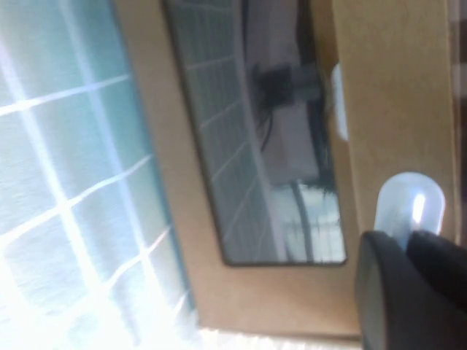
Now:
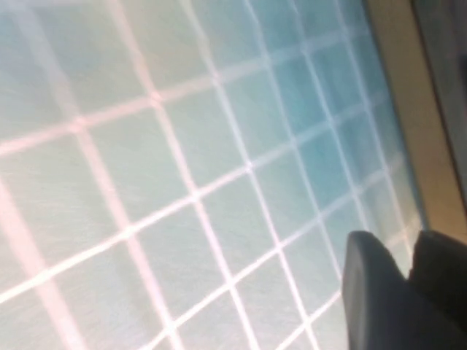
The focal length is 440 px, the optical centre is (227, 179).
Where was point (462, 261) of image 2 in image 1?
on the gripper
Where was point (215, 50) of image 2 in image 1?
out of view
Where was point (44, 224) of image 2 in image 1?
out of view
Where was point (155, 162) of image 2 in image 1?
out of view
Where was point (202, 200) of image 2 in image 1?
out of view
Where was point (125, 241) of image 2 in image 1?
out of view
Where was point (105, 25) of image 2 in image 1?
out of view
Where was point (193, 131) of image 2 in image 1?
out of view
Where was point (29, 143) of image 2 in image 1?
out of view
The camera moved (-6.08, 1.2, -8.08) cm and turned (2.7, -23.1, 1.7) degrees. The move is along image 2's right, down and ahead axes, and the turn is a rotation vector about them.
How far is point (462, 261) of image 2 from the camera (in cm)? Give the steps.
Match in image 1: it moves with the camera, so can't triangulate
Estimated depth ≈ 9.6 cm
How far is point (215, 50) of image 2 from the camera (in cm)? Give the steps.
Match in image 1: out of view, so can't triangulate
Estimated depth ≈ 24.8 cm
